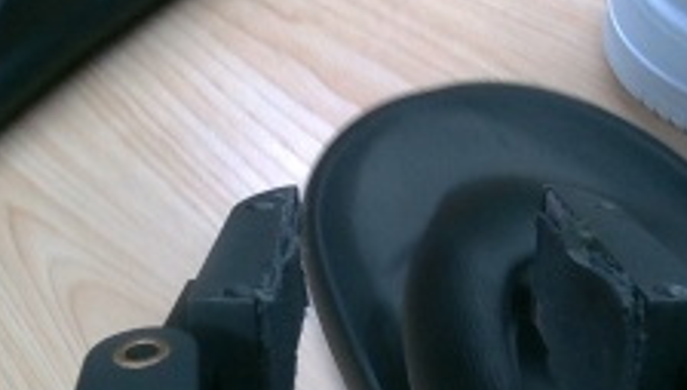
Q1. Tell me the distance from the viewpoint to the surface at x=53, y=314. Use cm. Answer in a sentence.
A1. Seen from the camera, the surface at x=53, y=314 lies at a depth of 21.7 cm.

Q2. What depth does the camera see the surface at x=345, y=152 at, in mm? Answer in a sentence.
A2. In camera coordinates, the surface at x=345, y=152 has a depth of 204 mm.

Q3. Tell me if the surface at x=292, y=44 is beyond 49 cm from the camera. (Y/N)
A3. N.

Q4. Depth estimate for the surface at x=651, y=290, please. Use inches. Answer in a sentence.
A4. Measured from the camera, the surface at x=651, y=290 is 2.8 in away.

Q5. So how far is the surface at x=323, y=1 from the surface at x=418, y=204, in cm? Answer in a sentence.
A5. The segment joining the surface at x=323, y=1 and the surface at x=418, y=204 has a length of 12.3 cm.

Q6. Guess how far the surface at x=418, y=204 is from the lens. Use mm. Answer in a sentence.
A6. In this image, the depth of the surface at x=418, y=204 is roughly 188 mm.

